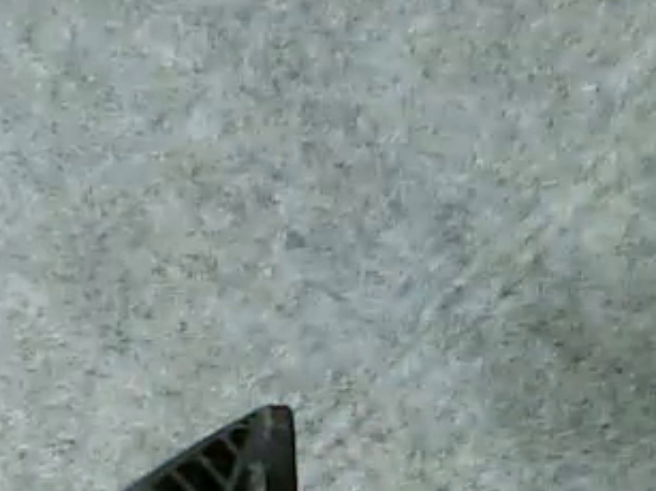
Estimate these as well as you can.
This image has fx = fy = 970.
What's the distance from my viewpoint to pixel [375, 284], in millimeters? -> 223 millimeters
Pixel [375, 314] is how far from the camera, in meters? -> 0.225 meters
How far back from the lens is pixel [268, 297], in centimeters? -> 22.4 centimeters
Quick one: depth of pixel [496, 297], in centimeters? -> 22.4 centimeters
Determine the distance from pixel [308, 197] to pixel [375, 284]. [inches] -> 1.0 inches
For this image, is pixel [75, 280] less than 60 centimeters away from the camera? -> yes
